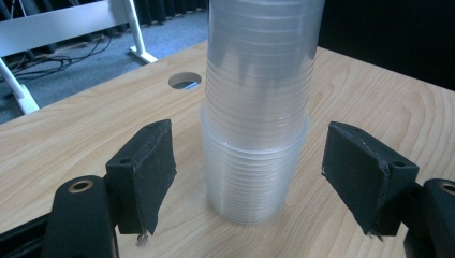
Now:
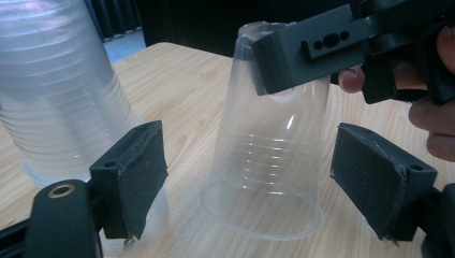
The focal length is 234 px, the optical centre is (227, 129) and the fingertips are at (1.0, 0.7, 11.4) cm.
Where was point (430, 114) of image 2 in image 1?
out of view
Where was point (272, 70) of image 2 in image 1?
out of view
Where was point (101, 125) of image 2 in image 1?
[282, 105]
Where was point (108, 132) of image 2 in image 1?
[287, 116]
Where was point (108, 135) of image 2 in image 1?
[286, 118]
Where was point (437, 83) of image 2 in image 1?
out of view
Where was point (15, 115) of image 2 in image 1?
[223, 73]
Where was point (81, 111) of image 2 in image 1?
[273, 88]
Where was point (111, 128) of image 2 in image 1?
[290, 113]
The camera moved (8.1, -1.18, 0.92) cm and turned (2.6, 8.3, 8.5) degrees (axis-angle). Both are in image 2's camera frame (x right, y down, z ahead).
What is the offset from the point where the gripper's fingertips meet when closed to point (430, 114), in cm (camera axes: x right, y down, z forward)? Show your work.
In image 1: out of view, so can't triangulate
Depth ≈ 12.1 cm
Right of the camera = (x - centre x) · depth / focal length = (430 - 227) · 12.1 / 234 = 10.5 cm
Down from the camera = (y - centre y) · depth / focal length = (114 - 129) · 12.1 / 234 = -0.8 cm
From the fingertips = (right, down, depth) - fingertips = (10.5, -0.8, 12.1) - (1.0, 0.7, 11.4) = (9.5, -1.5, 0.7) cm
Between the fingers? no
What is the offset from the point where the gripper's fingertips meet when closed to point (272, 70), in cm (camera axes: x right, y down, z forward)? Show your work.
In image 1: out of view, so can't triangulate
Depth ≈ 9.4 cm
Right of the camera = (x - centre x) · depth / focal length = (272 - 227) · 9.4 / 234 = 1.8 cm
Down from the camera = (y - centre y) · depth / focal length = (70 - 129) · 9.4 / 234 = -2.4 cm
From the fingertips = (right, down, depth) - fingertips = (1.8, -2.4, 9.4) - (1.0, 0.7, 11.4) = (0.8, -3.1, -2.0) cm
Between the fingers? no
